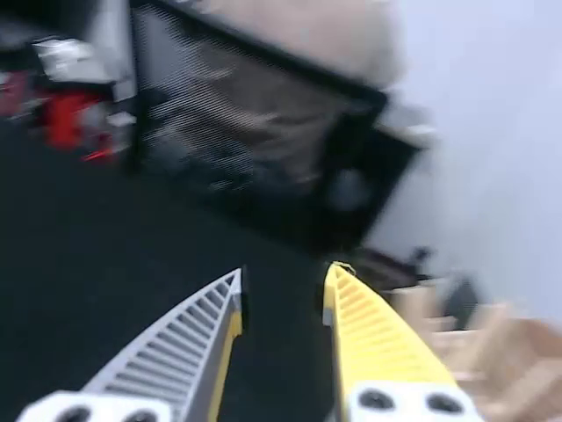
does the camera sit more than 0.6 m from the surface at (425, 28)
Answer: Yes.
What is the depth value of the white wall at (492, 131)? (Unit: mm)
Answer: 1323
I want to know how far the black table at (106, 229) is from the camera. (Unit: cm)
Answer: 43.1
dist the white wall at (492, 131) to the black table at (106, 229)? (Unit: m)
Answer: 1.299
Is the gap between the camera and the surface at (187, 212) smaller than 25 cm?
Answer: No.
